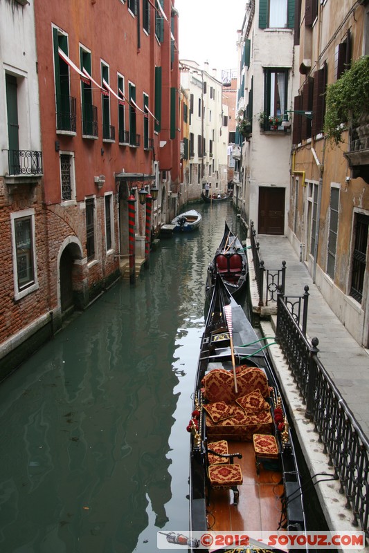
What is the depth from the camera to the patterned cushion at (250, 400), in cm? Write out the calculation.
Edges: (235, 400), (269, 407)
Real size parallel to the image plane ~ 34.1 cm
Size in pixels = sqrt((269 - 235)**2 + (407 - 400)**2) = 35 px
Focal length ~ 500 px
Depth = focal length * real size / size in pixels = 500 * 34.1 / 35 = 487.1 cm
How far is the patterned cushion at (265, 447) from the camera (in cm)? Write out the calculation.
Edges: (253, 446), (278, 446)
Real size parallel to the image plane ~ 21.4 cm
Size in pixels = 278 - 253 = 25 px
Depth = focal length * real size / size in pixels = 500 * 21.4 / 25 = 428.0 cm
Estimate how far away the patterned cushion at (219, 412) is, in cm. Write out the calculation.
Edges: (203, 408), (232, 408)
Real size parallel to the image plane ~ 28.4 cm
Size in pixels = 232 - 203 = 29 px
Depth = focal length * real size / size in pixels = 500 * 28.4 / 29 = 489.7 cm
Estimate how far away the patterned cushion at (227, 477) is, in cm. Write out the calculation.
Edges: (207, 476), (242, 476)
Real size parallel to the image plane ~ 27.4 cm
Size in pixels = 242 - 207 = 35 px
Depth = focal length * real size / size in pixels = 500 * 27.4 / 35 = 391.4 cm
